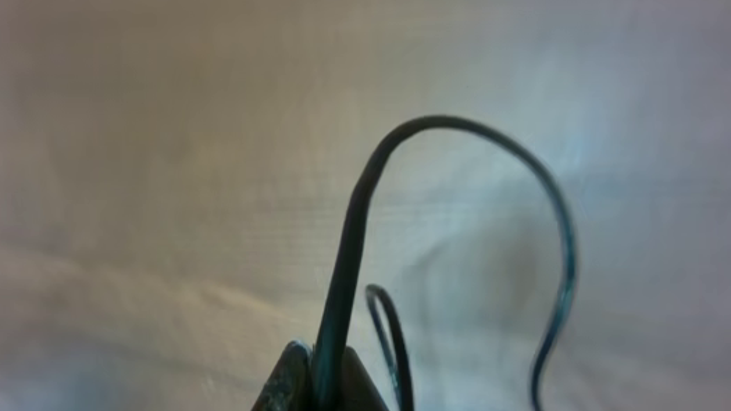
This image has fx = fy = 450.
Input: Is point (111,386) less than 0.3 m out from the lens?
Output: Nope
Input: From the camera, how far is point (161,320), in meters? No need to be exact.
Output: The depth is 0.41 m.
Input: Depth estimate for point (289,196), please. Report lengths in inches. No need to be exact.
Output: Depth: 15 in.
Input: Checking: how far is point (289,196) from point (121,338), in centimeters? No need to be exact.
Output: Close to 23 cm.
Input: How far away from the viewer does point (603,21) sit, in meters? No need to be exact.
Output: Somewhere near 0.30 m.
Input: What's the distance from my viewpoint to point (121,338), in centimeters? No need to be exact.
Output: 42 cm from the camera.
